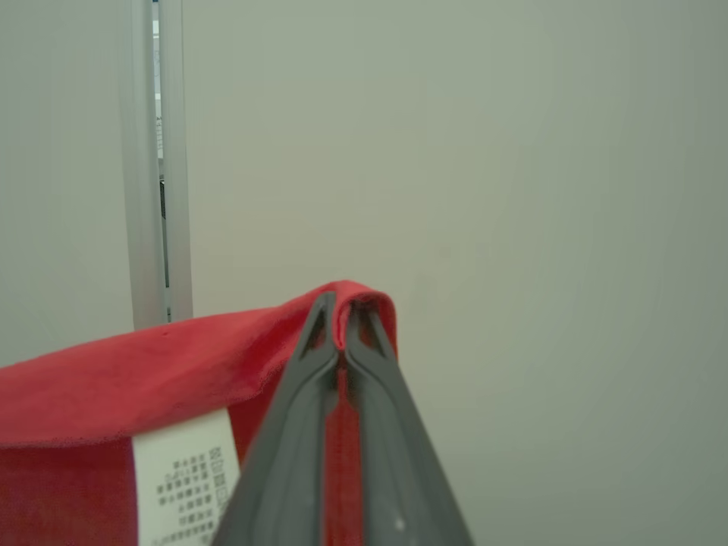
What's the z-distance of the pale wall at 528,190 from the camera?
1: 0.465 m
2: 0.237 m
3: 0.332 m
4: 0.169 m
1
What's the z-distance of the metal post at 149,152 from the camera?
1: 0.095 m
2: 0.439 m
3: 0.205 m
2
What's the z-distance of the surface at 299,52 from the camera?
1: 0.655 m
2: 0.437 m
2
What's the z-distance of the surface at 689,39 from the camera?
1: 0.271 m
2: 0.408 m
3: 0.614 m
2
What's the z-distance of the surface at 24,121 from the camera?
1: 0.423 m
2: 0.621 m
1
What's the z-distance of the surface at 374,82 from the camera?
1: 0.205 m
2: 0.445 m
2
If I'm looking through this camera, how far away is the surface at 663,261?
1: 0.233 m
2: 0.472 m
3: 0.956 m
2
